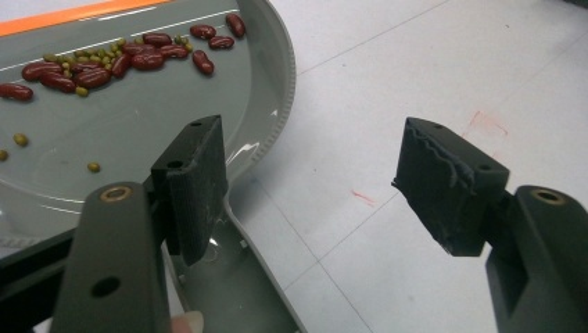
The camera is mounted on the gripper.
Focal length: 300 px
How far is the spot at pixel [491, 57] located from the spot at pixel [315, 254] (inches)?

About 8.2 in.

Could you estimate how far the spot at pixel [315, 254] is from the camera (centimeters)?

14.2 cm or so.

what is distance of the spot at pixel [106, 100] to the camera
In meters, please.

0.155 m from the camera.

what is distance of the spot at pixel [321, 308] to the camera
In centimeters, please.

Estimated at 13.2 cm.

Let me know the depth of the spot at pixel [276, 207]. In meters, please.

The depth is 0.148 m.

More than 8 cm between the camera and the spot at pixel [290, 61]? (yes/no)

Yes

